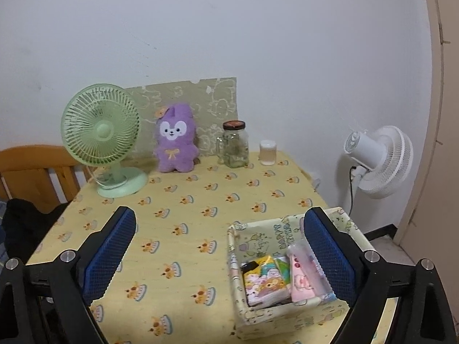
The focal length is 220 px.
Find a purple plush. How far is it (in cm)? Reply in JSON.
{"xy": [175, 150], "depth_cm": 68.8}
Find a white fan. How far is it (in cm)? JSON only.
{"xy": [383, 153], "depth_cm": 64.8}
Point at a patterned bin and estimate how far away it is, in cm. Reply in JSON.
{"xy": [252, 240], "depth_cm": 32.4}
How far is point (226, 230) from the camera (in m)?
0.45
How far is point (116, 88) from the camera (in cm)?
48.4
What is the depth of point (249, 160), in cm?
75.9
